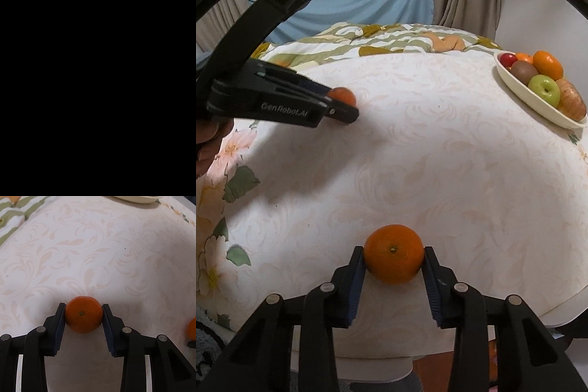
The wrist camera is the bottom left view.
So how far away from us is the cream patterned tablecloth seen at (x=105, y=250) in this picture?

16.1 cm

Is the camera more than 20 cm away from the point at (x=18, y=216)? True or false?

True

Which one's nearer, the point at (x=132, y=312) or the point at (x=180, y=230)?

The point at (x=132, y=312)

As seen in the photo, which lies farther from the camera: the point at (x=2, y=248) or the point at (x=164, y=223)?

The point at (x=164, y=223)

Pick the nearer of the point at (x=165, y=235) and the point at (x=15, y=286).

The point at (x=15, y=286)

